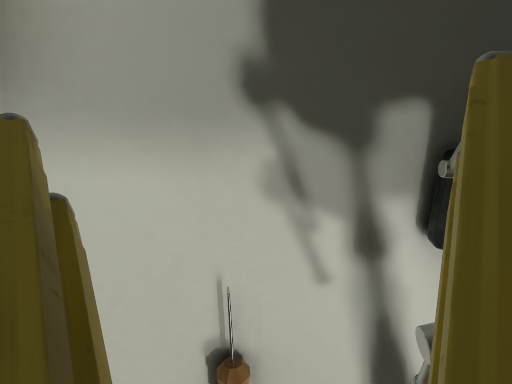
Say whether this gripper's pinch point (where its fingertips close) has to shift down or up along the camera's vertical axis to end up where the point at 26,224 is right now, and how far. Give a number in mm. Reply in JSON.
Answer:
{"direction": "down", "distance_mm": 21}

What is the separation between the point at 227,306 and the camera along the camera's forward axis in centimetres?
27.1

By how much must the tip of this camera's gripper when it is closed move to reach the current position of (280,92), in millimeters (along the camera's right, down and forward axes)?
(13, -34, 83)

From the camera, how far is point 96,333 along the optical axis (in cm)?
11.7

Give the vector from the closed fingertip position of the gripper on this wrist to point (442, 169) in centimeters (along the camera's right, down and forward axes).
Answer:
(8.4, 0.4, 6.4)

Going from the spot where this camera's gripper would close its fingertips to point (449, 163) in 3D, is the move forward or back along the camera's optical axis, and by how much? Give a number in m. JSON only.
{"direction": "forward", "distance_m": 0.061}

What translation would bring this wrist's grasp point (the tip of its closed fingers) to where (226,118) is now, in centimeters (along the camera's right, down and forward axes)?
(-1.3, -2.1, 8.6)

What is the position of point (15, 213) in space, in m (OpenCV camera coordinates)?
(-0.050, 0.005, 0.100)

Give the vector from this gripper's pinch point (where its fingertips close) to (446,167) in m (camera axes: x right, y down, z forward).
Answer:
(0.084, 0.004, 0.062)

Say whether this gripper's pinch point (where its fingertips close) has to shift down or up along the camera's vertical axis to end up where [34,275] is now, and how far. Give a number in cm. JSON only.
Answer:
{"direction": "down", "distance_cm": 2.9}

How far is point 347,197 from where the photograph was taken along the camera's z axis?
0.828ft

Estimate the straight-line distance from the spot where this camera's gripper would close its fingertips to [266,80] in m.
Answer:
0.090

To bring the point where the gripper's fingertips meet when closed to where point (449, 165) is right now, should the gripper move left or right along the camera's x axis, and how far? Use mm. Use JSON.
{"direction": "right", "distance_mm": 85}

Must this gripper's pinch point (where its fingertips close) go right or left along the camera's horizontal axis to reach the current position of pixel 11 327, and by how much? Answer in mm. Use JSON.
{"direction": "left", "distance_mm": 38}

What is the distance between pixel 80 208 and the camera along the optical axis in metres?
0.242

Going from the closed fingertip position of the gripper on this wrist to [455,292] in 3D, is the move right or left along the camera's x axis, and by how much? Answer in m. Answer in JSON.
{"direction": "right", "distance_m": 0.031}

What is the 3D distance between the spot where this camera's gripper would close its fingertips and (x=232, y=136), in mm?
91

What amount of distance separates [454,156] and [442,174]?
0.012 m
